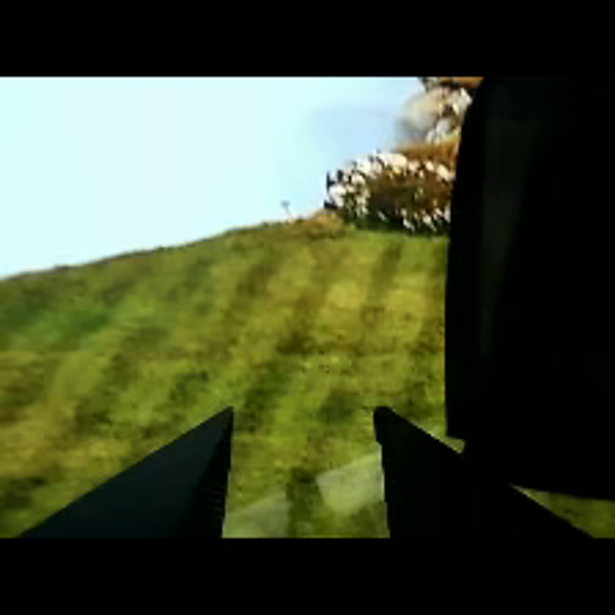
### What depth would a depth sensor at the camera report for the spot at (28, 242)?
37.2 cm, roughly.

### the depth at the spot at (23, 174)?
Its depth is about 37.2 cm.

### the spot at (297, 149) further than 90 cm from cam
no

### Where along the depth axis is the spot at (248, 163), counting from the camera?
Somewhere near 37.2 cm.

